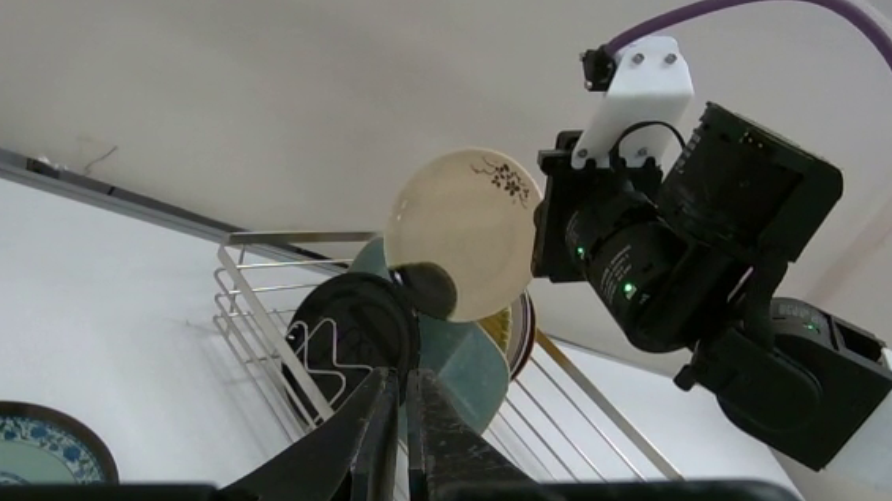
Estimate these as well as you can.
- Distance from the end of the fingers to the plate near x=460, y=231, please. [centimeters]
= 40.5
